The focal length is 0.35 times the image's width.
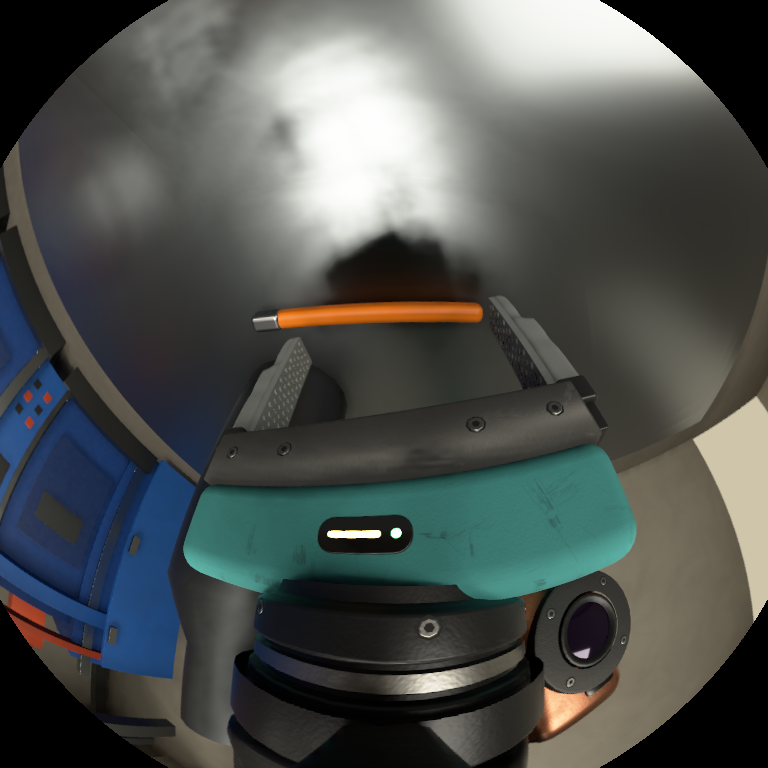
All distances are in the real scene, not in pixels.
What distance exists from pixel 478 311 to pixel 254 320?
15.8cm

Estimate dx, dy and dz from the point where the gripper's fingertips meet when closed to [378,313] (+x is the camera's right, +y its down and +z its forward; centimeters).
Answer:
(-0.9, -1.5, 2.1)

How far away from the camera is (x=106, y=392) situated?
3.864 ft

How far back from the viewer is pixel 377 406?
247mm

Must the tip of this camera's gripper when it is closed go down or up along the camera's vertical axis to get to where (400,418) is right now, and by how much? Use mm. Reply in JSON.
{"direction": "down", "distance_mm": 40}

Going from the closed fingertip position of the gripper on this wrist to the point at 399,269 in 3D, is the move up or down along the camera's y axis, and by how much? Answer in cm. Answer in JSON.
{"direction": "up", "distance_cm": 4.4}

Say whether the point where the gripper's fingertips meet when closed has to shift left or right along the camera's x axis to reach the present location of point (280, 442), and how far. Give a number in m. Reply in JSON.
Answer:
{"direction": "left", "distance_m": 0.035}

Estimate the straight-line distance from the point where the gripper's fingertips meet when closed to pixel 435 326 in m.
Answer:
0.053

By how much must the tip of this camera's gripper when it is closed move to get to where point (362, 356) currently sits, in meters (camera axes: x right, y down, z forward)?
(-0.023, 0.009, 0.060)

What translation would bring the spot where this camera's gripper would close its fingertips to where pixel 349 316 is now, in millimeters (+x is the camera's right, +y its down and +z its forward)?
(-29, -14, 23)

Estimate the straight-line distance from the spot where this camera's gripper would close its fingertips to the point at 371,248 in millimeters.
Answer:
57

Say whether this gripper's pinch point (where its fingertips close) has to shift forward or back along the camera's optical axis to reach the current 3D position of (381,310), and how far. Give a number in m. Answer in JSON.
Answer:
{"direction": "forward", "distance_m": 0.021}

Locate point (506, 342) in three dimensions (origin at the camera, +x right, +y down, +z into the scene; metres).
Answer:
(0.059, -0.020, 0.117)

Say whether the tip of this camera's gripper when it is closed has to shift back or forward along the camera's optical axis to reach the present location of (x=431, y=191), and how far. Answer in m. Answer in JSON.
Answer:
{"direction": "back", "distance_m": 0.022}

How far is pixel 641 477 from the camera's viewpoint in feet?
5.136

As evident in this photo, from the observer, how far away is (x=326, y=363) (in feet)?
0.706

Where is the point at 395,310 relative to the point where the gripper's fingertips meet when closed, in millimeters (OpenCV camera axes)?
(2, -17, 20)

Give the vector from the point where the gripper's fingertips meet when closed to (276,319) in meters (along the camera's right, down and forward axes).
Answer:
(-0.081, -0.014, 0.024)
